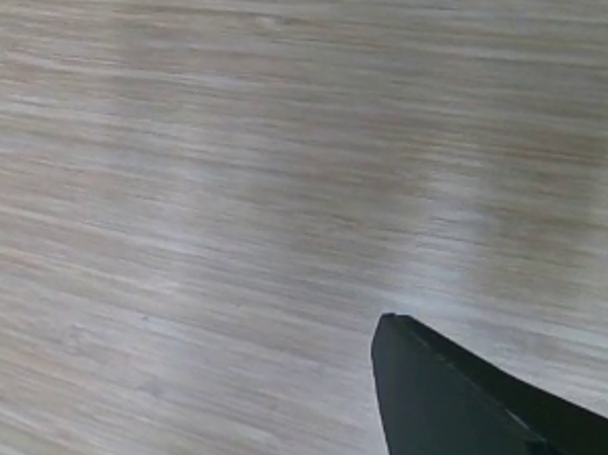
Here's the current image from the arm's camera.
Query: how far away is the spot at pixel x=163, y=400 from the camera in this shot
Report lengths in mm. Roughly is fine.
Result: 272 mm.
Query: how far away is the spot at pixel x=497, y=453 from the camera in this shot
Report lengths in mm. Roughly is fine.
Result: 99 mm.
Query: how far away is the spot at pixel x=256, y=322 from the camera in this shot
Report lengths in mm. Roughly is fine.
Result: 256 mm.
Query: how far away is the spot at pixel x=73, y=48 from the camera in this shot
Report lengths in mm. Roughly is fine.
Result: 264 mm.
